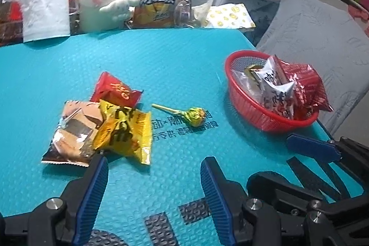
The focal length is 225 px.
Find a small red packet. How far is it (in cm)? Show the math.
Position in the image: (117, 90)
Opposite edges: (96, 85), (137, 103)
Apparent size = √((137 - 96)² + (103 - 85)²) = 45 px
True size ≈ 6.2 cm
Distance from the camera = focal length · true size / apparent size = 225 · 6.2 / 45 = 31.0 cm
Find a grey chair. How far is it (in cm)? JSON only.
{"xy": [325, 46], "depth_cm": 53.5}
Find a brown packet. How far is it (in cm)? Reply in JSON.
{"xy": [73, 137], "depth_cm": 24.0}
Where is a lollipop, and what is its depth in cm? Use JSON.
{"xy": [195, 117], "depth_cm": 29.7}
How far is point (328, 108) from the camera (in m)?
0.28
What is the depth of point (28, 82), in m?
0.31
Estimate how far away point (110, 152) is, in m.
0.26
